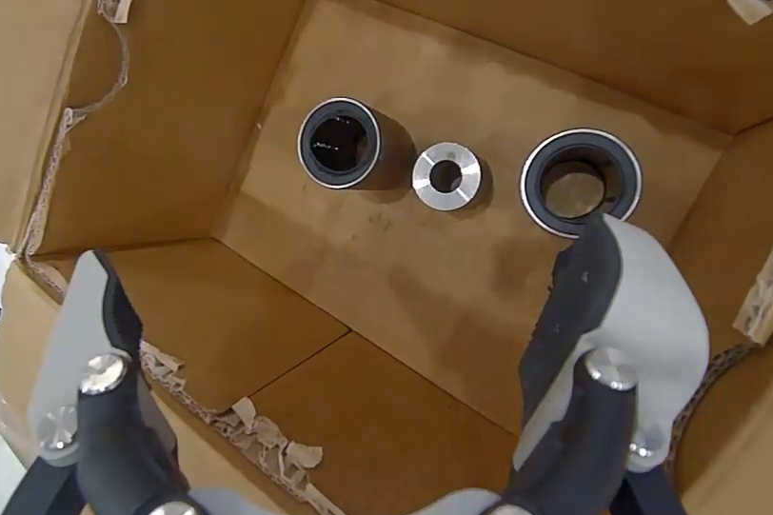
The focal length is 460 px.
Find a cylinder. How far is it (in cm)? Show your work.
Location: (349, 144)
Edges: (355, 187), (357, 100)
Apparent size = sqrt((357 - 355)^2 + (187 - 100)^2) = 87 px
Real size ≈ 4.8 cm
Depth = focal length * real size / apparent size = 460 * 4.8 / 87 = 25.4 cm
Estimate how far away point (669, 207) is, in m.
0.25
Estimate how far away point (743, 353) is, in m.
0.13
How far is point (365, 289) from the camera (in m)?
0.33
